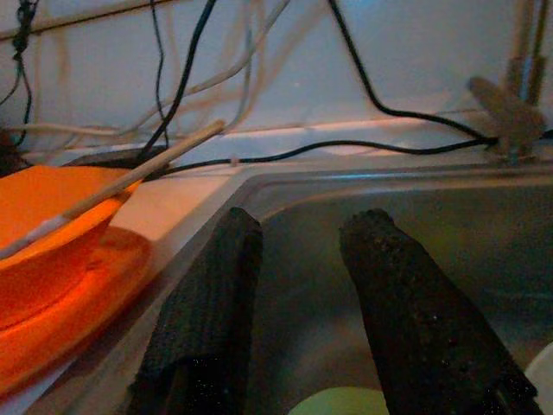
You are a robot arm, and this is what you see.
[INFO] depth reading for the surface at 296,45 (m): 0.371
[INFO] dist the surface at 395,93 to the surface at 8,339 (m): 0.373
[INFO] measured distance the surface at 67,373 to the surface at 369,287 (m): 0.146
